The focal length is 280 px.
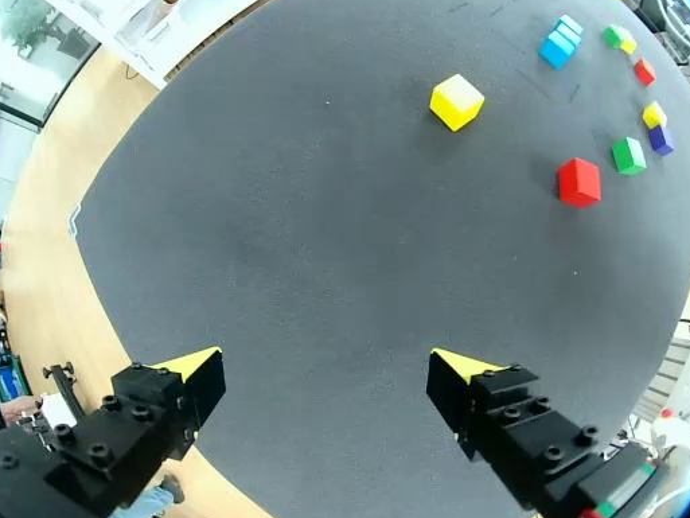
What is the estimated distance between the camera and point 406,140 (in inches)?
8.18

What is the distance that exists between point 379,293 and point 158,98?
328 millimetres

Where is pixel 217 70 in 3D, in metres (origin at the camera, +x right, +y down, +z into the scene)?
(-0.135, -0.204, 0.234)

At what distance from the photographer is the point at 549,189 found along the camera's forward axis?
0.192m

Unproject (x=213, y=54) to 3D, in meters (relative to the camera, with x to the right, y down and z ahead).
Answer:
(-0.148, -0.236, 0.236)

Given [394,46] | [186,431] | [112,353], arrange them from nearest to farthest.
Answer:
1. [186,431]
2. [394,46]
3. [112,353]

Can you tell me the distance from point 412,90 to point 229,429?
34.3 centimetres

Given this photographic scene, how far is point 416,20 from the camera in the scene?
0.702 ft

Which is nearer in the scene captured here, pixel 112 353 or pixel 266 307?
pixel 266 307

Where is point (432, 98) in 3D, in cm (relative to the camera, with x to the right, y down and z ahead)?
(7.2, -12.6, 19.2)

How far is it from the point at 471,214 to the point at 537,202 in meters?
0.066

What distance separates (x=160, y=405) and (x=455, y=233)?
7.98 inches

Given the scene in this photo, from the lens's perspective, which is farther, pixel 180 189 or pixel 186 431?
pixel 180 189

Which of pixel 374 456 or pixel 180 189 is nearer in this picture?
pixel 374 456

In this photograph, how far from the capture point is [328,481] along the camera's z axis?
0.644 feet

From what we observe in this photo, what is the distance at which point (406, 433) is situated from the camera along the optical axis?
0.633 ft

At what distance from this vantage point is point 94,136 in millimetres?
1134

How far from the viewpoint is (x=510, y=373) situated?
0.250 ft

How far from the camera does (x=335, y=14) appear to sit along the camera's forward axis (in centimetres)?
22.3

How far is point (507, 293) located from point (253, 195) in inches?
8.54

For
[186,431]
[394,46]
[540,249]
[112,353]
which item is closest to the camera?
[186,431]

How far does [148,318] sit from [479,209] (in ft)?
1.020

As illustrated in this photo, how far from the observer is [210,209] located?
22.2cm
